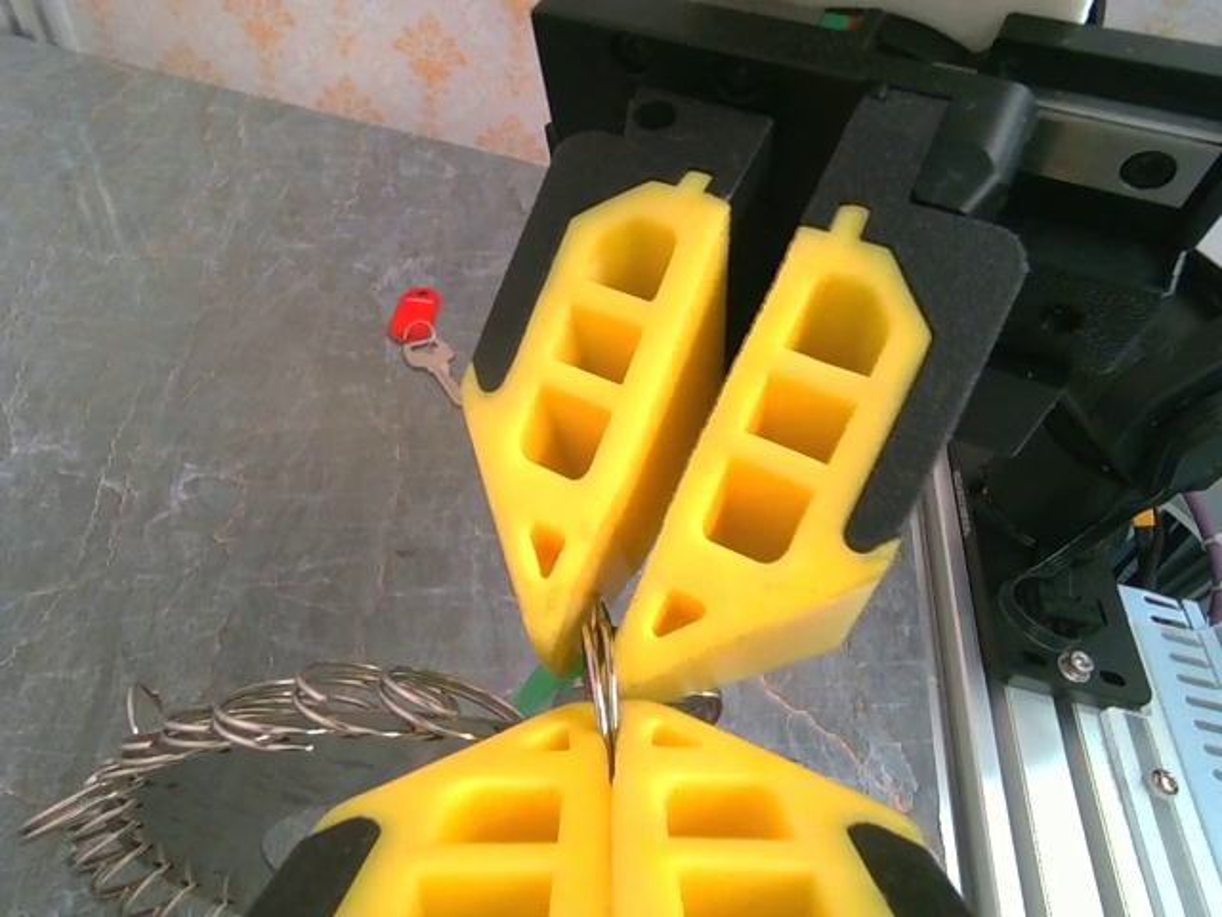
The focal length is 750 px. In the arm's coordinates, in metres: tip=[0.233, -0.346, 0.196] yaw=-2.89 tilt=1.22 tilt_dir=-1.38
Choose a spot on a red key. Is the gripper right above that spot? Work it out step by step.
Red key: pixel (415, 318)
Where the gripper would land: (611, 738)
Offset right in the image ≈ -0.082 m
Offset up in the image ≈ 0.306 m
Image right, in the arm's axes = (cos(yaw), sin(yaw)) = (cos(-2.89), sin(-2.89)) = (-0.969, -0.249)
Image up, in the arm's axes = (-sin(yaw), cos(yaw)) = (0.249, -0.969)
Move = offset right · image right + offset up · image up = -0.082 · (-0.969, -0.249) + 0.306 · (0.249, -0.969) = (0.156, -0.276) m
Goal = tip + move = (0.233, -0.346) + (0.156, -0.276) = (0.389, -0.622) m
Distance to move = √(0.156² + (-0.276)²) = 0.317 m
Lined up (within 0.02 m)? 0.317 ≥ 0.02, so no
